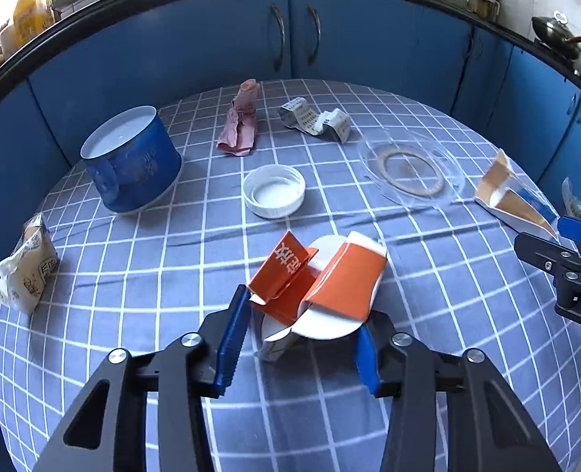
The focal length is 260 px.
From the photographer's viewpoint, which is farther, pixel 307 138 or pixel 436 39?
pixel 436 39

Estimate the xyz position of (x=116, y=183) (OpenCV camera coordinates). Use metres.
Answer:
(-0.126, -0.037, 0.150)

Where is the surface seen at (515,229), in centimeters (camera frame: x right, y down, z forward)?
(17.8, -0.4, 14.3)

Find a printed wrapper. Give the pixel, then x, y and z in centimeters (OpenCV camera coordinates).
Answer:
(316, 120), at (2.3, -10.5, 21.4)

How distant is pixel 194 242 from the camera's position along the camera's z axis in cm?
15.2

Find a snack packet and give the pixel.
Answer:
[24,270]

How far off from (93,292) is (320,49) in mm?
456

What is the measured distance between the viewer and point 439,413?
87 millimetres

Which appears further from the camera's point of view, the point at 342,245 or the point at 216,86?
the point at 216,86

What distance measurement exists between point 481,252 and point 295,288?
0.436 ft

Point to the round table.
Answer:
(131, 280)

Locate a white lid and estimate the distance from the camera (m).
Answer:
(274,191), 0.170 m

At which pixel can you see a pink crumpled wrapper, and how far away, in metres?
(239, 123), 0.219 metres

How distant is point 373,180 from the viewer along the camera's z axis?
17.9 centimetres

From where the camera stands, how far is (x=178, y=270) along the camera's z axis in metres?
0.141

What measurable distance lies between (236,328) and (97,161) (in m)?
0.149

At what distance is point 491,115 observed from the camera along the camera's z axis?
0.846 metres

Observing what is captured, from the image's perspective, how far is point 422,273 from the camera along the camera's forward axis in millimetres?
134

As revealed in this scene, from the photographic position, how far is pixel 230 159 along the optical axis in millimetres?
199

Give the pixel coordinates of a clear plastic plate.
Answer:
(411,170)

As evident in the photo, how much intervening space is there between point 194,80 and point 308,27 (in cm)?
20.0

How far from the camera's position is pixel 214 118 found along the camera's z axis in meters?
0.244
